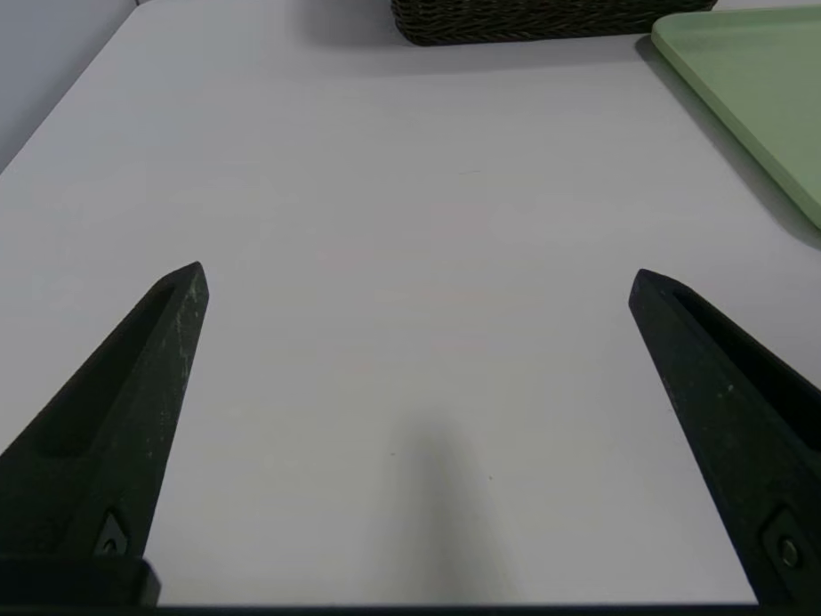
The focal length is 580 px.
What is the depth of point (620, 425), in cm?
19.4
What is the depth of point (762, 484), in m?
0.08
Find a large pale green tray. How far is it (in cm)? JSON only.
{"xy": [814, 76], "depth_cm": 35.5}
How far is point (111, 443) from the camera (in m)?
0.08
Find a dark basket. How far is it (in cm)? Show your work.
Pixel: (454, 9)
Edge pixels: (393, 10), (704, 10)
Size in pixels = 704 - 393 = 311 px
Physical size ~ 23.3 cm
Depth = focal length * physical size / size in pixels = 580 * 23.3 / 311 = 43.5 cm
